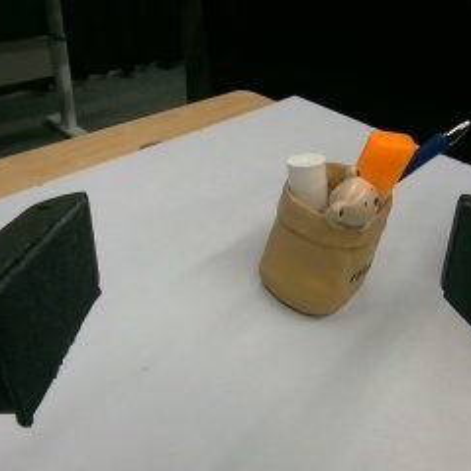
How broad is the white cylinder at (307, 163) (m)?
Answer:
It's about 0.023 m across.
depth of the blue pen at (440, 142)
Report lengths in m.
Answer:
That's 0.262 m.
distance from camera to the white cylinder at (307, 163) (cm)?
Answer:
Looks like 26.0 cm.
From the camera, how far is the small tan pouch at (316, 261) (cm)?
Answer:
About 26.9 cm.
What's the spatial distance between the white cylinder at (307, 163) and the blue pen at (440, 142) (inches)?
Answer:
3.3 in or so.
